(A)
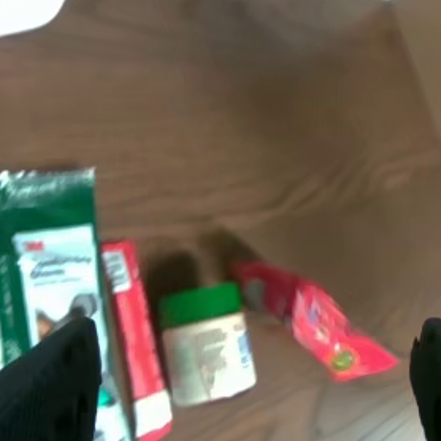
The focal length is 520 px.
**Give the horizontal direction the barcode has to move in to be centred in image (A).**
Right.

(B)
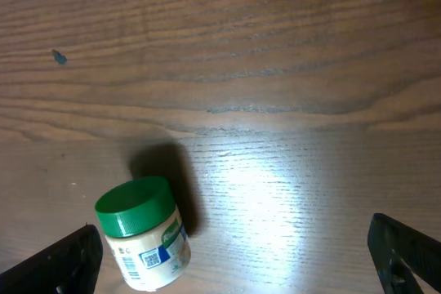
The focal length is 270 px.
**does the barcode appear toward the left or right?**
Left.

